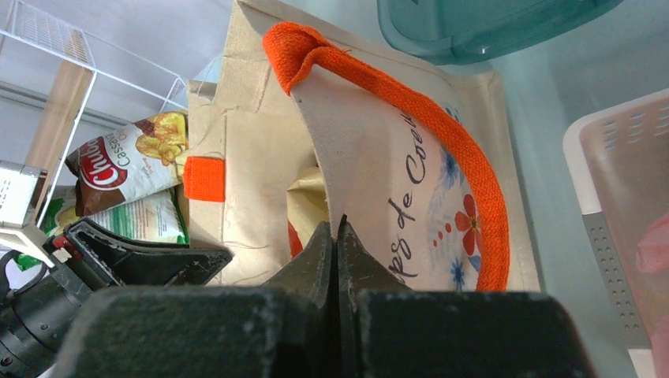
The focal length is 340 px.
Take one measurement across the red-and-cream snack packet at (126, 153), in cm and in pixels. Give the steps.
Real size: about 13.0 cm
Edges: (119, 129), (141, 197)
Apparent size = sqrt((141 - 119)^2 + (197 - 129)^2) = 71 px
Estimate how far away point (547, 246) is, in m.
0.298
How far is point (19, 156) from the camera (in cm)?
73.3
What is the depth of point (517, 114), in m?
0.333
